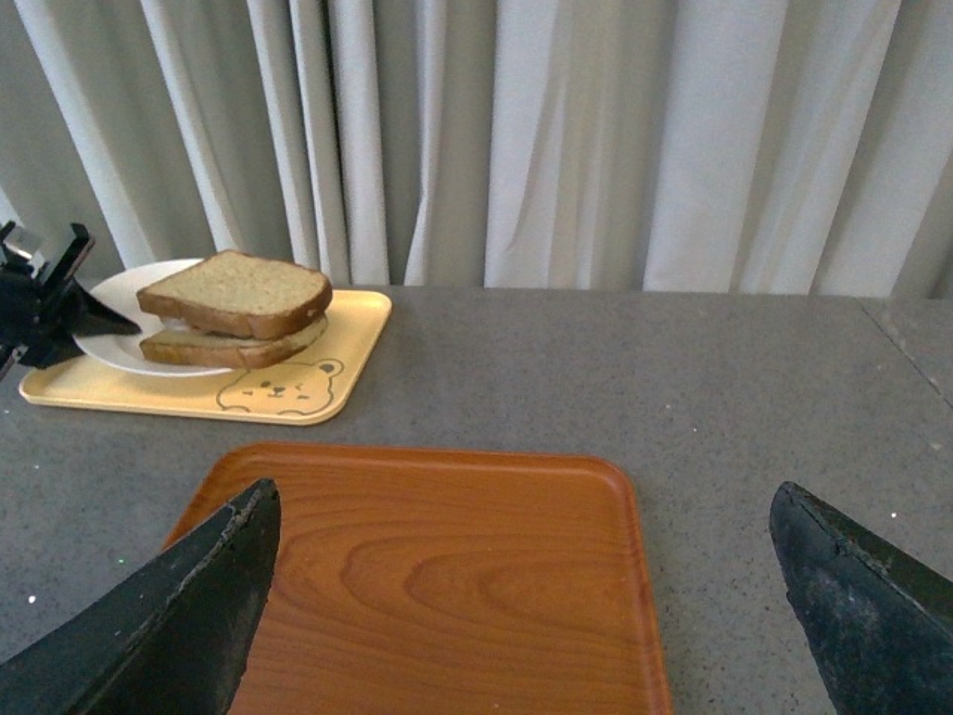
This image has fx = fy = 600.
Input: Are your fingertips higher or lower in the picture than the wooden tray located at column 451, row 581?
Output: The fingertips are higher in the picture.
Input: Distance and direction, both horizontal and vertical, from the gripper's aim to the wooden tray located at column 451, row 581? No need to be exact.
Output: The offset is 2 cm to the left and 23 cm down.
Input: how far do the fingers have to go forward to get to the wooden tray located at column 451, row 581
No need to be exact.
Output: Around 17 cm to go.
